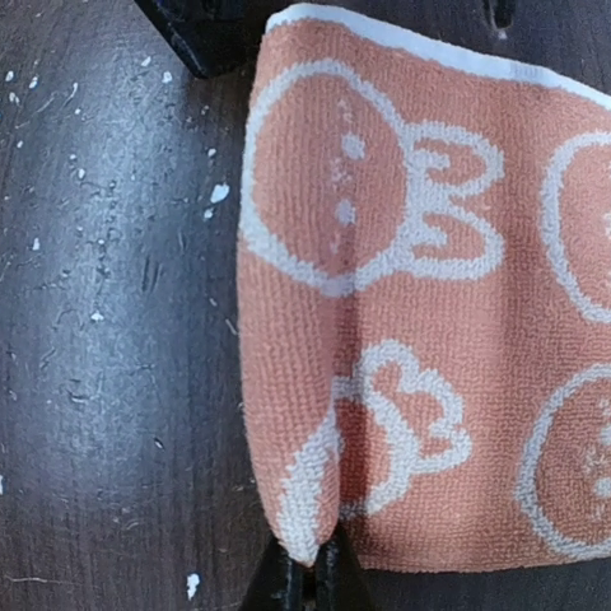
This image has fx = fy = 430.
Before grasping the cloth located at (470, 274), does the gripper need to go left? No
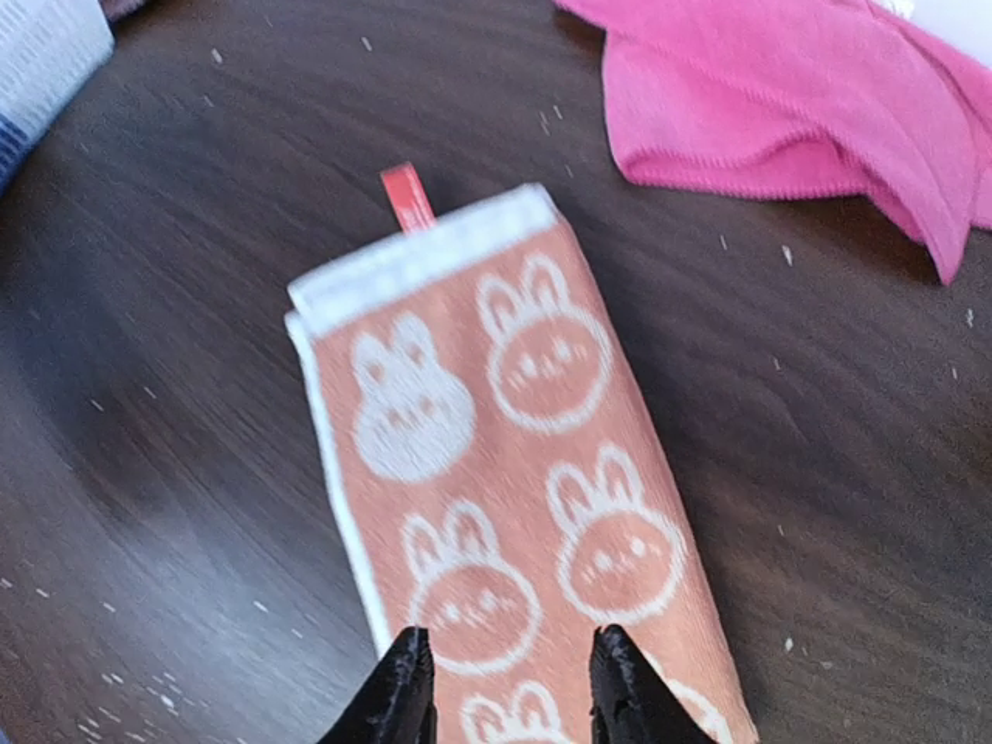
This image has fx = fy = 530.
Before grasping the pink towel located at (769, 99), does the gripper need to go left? No
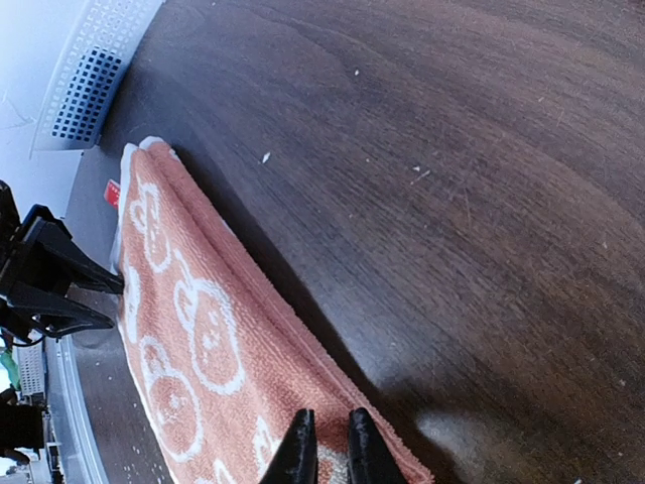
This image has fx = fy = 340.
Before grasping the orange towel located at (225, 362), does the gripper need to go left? Yes
